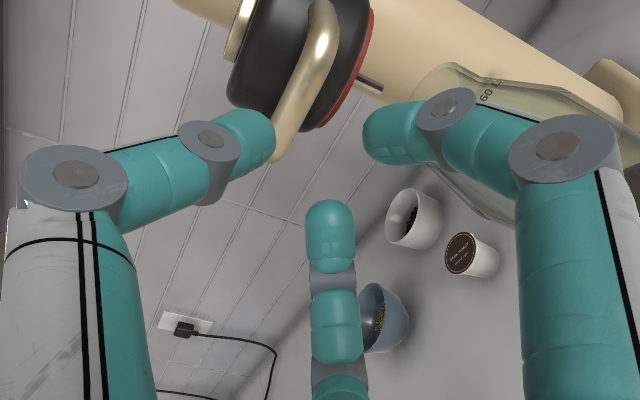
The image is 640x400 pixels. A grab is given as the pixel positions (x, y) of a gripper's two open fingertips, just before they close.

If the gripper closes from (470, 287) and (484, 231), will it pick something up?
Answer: Yes

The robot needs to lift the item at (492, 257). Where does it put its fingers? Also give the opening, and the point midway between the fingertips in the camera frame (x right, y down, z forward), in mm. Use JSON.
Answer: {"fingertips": [[470, 289], [490, 231]], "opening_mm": 72, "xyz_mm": [186, 70, 462]}

